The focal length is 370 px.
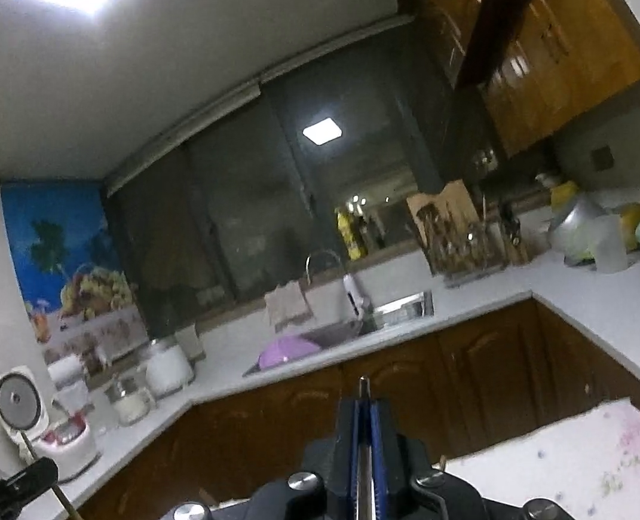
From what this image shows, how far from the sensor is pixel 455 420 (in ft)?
3.808

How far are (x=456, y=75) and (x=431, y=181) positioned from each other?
565 millimetres

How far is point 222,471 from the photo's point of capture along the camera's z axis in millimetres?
1404

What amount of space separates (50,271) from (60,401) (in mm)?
769

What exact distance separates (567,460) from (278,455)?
1.254 metres

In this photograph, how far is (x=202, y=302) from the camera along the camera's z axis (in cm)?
220.5

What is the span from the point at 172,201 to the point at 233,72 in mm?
887

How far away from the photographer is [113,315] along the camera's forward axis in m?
2.024

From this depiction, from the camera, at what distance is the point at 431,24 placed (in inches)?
55.82

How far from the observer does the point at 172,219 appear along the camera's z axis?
2.231 m

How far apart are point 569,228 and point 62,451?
1.819 meters

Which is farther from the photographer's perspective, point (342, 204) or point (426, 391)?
point (342, 204)

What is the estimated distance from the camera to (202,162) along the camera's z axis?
2160 millimetres

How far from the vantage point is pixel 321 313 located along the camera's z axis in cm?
183.2

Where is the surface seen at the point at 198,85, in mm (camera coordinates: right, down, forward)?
(-693, -987, 1822)

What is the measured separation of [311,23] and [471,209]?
4.070 feet

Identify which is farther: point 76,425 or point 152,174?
point 152,174

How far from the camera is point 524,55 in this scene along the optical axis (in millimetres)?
939

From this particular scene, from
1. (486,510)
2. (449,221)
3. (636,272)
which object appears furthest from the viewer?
(449,221)

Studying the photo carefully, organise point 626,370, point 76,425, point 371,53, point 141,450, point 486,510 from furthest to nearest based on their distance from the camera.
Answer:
point 371,53, point 141,450, point 76,425, point 626,370, point 486,510

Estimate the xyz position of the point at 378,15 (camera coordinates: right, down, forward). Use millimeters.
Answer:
(271, -1359, 1679)

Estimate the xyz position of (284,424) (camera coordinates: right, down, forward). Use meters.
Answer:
(-0.152, 0.639, 1.340)
